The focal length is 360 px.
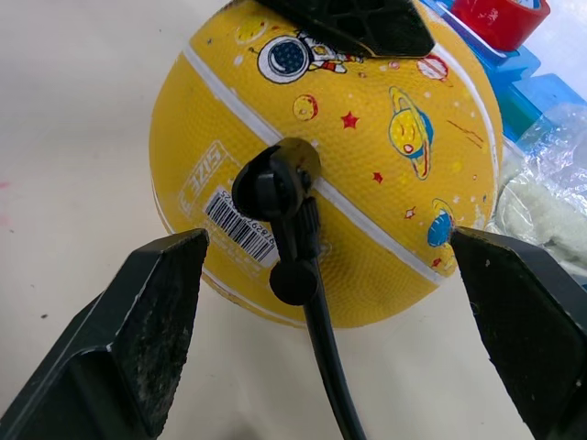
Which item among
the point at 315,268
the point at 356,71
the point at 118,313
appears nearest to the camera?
the point at 118,313

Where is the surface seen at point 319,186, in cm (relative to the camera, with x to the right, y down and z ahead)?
(0.8, -0.9, 10.8)

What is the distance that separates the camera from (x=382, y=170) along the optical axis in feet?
0.359

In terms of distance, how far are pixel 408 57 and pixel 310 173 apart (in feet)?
0.190

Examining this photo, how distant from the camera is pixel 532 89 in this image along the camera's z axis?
1.236 ft

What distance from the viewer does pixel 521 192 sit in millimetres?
331

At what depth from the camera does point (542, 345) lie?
0.065m

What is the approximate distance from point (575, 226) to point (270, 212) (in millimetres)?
339

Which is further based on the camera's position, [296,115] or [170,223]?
[170,223]

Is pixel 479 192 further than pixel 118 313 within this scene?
Yes

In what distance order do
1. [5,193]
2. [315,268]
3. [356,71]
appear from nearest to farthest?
[315,268] → [356,71] → [5,193]

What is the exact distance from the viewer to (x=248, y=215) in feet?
0.280

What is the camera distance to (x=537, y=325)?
6.6 centimetres

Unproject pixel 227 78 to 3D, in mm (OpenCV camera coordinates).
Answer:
(-21, -46, 117)

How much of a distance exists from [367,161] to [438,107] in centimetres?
3.5

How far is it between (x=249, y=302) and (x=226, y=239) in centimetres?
2.8

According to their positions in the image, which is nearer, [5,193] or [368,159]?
[368,159]

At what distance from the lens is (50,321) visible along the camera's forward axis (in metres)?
0.174

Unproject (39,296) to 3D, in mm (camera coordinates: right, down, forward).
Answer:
(-128, 40, 179)

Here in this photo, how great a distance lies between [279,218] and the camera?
0.084 m

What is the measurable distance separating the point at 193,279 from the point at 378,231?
0.058 m

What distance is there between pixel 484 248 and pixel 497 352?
0.92 inches

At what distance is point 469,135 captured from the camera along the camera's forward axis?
124mm
